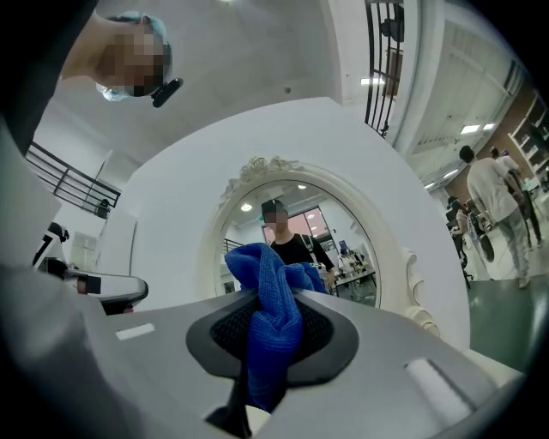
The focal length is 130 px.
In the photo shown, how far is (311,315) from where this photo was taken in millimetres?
67

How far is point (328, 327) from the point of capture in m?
0.053

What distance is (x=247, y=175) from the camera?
0.415 metres

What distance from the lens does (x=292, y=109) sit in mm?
596

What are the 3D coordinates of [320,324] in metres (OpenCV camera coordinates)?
(0.026, 0.059, 0.060)

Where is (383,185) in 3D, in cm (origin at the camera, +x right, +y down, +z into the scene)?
(31.8, -10.5, 30.2)

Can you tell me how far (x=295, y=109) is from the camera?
23.15 inches

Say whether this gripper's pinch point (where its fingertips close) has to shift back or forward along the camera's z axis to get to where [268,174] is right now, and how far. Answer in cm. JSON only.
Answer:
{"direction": "forward", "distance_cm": 29.6}

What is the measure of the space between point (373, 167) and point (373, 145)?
0.125m

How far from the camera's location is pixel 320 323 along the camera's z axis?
0.060m

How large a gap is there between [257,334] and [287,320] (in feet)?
0.069

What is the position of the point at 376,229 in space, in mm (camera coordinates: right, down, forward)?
(239, 18, 258)

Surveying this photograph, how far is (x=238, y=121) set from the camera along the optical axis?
28.78 inches

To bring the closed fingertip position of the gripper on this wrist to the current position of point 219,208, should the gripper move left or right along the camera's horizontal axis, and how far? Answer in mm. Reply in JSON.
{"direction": "left", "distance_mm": 179}

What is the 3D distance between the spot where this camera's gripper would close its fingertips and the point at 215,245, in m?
0.359

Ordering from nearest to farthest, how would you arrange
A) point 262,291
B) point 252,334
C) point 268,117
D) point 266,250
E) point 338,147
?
point 252,334
point 262,291
point 266,250
point 338,147
point 268,117

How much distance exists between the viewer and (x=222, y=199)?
0.427m

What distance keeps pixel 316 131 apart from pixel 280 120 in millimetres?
231

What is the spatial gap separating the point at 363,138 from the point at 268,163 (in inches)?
15.06

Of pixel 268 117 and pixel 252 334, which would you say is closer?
pixel 252 334

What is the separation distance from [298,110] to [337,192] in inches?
23.45

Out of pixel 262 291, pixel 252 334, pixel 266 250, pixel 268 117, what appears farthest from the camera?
pixel 268 117

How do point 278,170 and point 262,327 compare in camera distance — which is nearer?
point 262,327

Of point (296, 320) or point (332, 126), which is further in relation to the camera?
point (332, 126)

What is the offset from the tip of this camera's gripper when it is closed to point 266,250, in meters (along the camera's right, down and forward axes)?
(0.001, -0.028, 0.003)

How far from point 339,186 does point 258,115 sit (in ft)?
2.420

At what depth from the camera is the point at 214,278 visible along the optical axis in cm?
38.2
